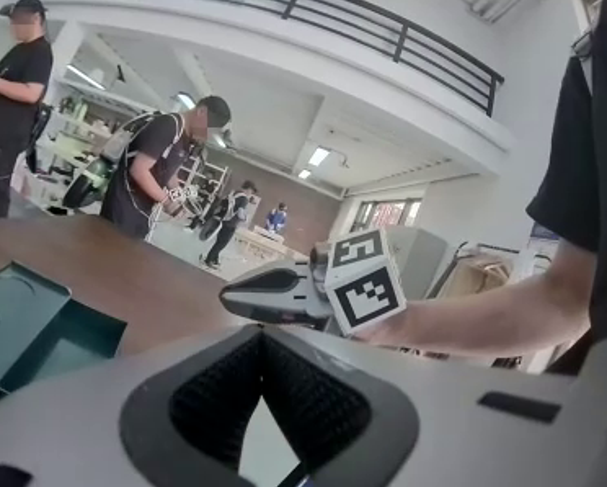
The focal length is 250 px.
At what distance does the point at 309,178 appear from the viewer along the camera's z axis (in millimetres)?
4956

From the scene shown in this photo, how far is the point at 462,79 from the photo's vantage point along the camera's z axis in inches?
89.76

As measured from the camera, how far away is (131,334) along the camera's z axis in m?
0.451

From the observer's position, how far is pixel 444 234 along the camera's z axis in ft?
9.427

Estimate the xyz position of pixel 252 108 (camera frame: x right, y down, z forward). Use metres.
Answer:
(-0.827, -2.300, 3.746)

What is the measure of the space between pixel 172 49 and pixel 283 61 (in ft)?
4.935

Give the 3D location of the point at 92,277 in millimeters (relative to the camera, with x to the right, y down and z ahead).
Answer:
(-561, 113, 525)

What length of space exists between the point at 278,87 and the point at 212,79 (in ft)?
3.754

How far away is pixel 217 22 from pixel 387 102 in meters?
1.825

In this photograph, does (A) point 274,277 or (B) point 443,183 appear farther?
(B) point 443,183

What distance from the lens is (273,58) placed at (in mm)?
1845

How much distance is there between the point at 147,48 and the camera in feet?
8.197

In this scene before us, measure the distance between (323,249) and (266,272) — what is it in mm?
78

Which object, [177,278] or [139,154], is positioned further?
[139,154]

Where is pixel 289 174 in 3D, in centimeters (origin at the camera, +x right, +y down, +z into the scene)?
(-25.7, -139.6, 485.2)

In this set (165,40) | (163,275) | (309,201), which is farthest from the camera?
(309,201)

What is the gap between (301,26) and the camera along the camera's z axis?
1.778 metres

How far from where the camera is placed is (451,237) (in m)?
2.745

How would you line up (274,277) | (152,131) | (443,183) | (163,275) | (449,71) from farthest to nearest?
(443,183) → (449,71) → (152,131) → (163,275) → (274,277)

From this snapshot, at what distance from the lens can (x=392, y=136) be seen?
10.033 feet

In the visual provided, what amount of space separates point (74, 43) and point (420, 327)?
4.143 metres

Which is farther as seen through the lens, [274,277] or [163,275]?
[163,275]

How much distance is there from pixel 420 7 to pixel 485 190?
2.308 meters
